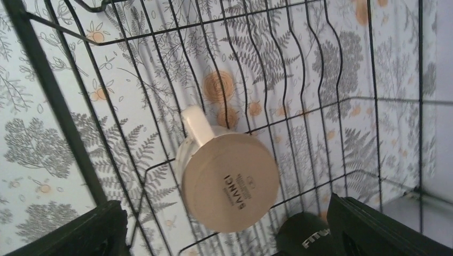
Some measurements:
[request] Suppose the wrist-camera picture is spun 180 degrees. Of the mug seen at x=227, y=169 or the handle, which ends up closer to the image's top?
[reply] the mug
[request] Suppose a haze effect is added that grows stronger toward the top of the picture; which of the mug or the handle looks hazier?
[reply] the handle
